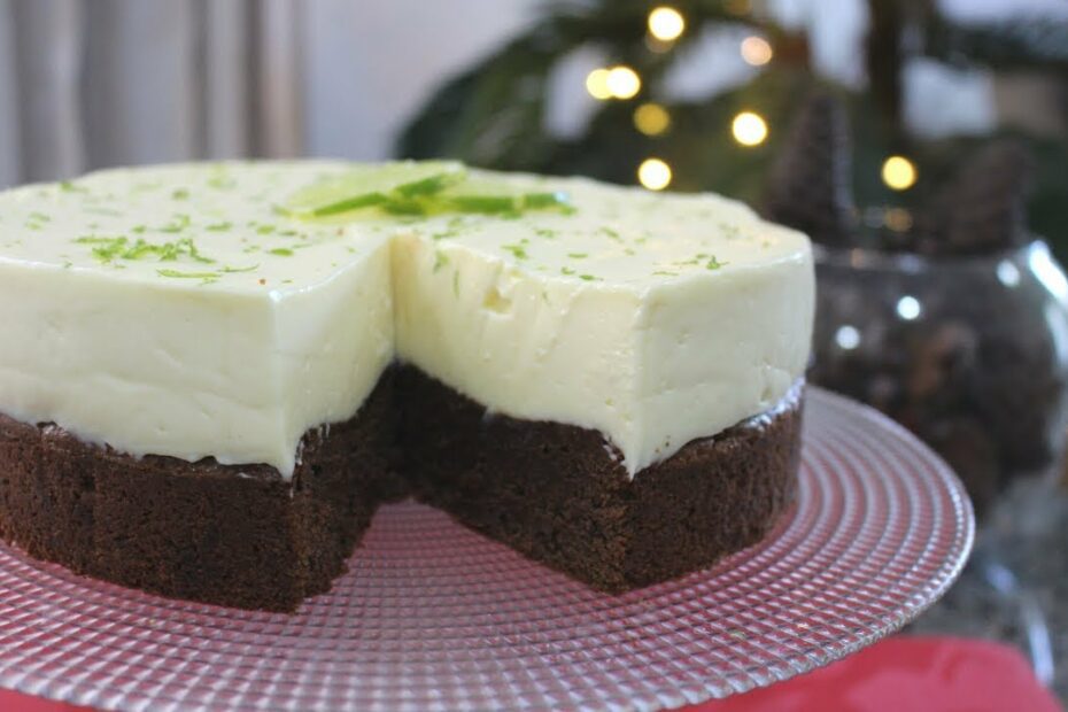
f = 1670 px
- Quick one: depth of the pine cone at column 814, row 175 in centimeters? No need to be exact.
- About 63 cm.
